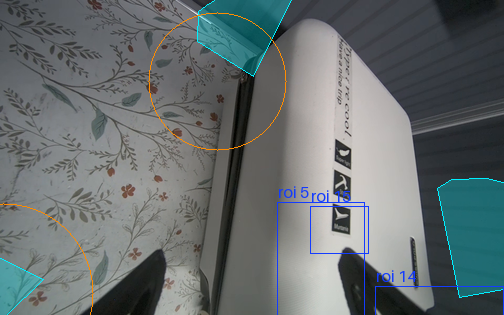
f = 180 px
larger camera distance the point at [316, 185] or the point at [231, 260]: the point at [231, 260]
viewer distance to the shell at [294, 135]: 5.9 inches
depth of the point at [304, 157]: 5.8 inches
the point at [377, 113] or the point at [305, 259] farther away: the point at [377, 113]
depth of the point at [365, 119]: 8.0 inches
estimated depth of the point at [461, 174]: 22.9 inches
